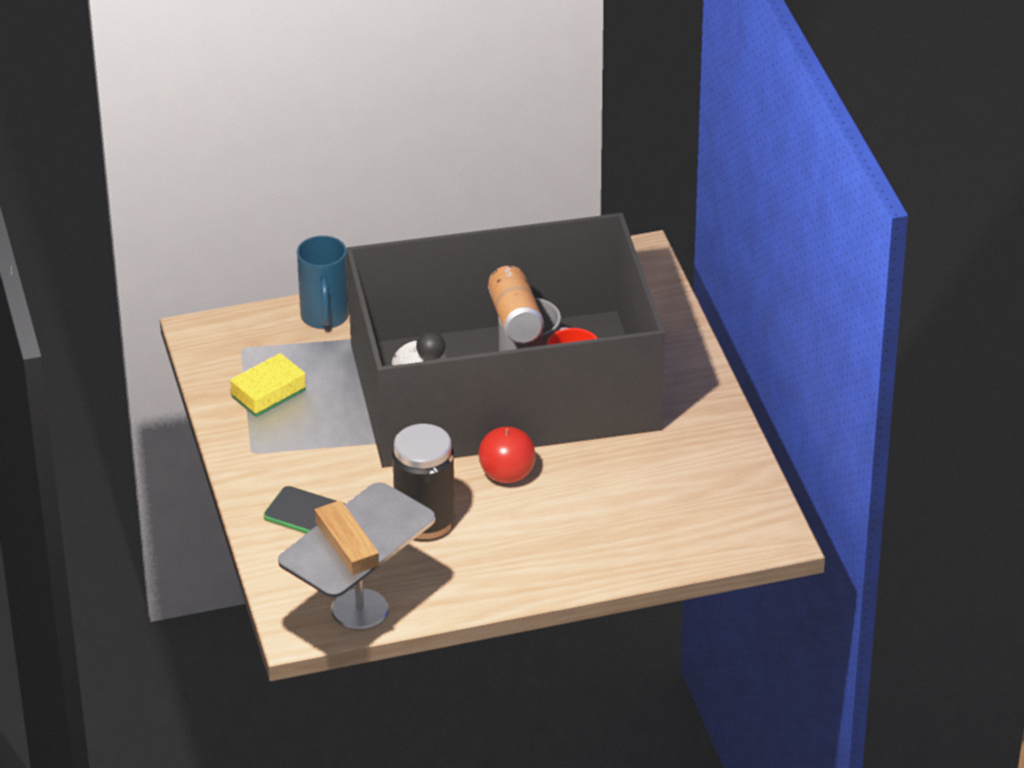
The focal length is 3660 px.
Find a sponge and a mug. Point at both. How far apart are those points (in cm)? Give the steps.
Sponge: pixel (268, 385), depth ≈ 491.2 cm
Mug: pixel (323, 282), depth ≈ 497.8 cm
Difference across the image ≈ 15.7 cm
Depth difference = 497.8 - 491.2 = 6.6 cm
Distance = √(difference across the image² + depth difference²) = √(15.7² + 6.6²) = 17.0 cm
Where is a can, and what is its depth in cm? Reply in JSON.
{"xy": [515, 304], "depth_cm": 481.8}
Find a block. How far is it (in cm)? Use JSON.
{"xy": [347, 537], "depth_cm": 450.9}
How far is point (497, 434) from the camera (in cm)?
478.2
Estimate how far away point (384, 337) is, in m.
5.023
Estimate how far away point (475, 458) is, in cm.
484.8
